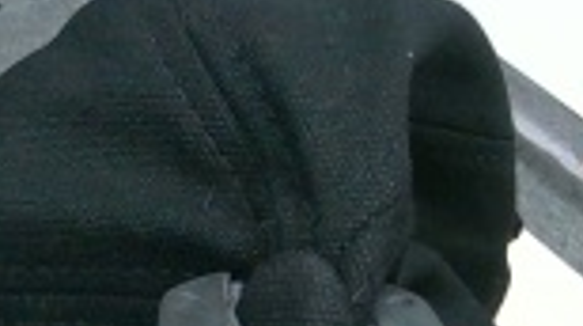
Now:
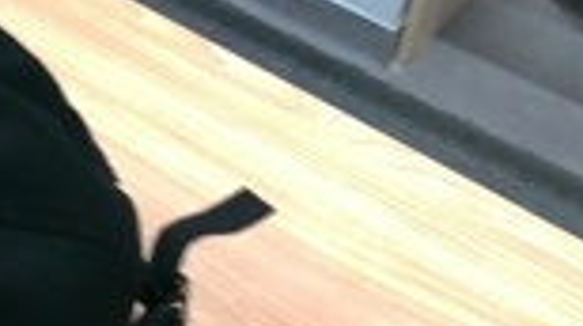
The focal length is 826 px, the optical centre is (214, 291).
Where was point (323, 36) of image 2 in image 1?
[524, 117]
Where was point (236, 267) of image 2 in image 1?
out of view
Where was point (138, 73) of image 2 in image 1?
hidden
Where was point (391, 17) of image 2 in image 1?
out of view
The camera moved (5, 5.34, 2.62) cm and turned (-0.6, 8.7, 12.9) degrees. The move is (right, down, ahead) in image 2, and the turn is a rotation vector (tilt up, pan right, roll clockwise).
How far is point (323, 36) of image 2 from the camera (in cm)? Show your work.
Same point in image 1: (524, 117)
Lens distortion: small
With the camera's turn undone = (524, 117) rotated by (0.6, -8.7, -12.9) degrees = (344, 66)
Disparity in y = 66 - 36 = 30 px
Pixels from centre = 66 - 291 = -225 px
Depth = (focal length * move down - pixels from centre * move ahead) / disparity = (826 * 5.34 - (-225) * 2.62) / 30 = (4410.84 - (-589.5)) / 30 = 5000.34 / 30 = 166.7 cm
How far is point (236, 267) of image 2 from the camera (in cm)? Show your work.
Same point in image 1: out of view, so can't triangulate
Estimated depth: about 49.7 cm
